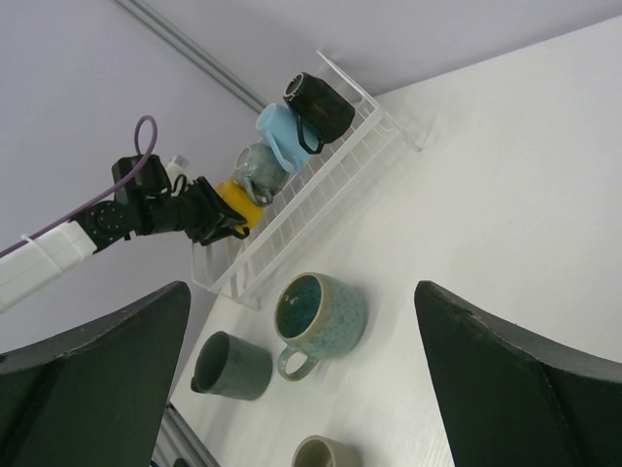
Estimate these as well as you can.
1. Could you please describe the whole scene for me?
Several mugs in different colours are on and around a white rack on a pale surface, seen at a tilted angle. A robot arm with a black gripper reaches in from the left towards a yellow item at the rack. Two dark gripper fingers are visible at the lower edges of the view.
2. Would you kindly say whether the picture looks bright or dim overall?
Fairly bright overall.
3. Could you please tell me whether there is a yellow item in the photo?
Yes, there is.
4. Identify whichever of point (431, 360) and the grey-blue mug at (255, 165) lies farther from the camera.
The grey-blue mug at (255, 165)
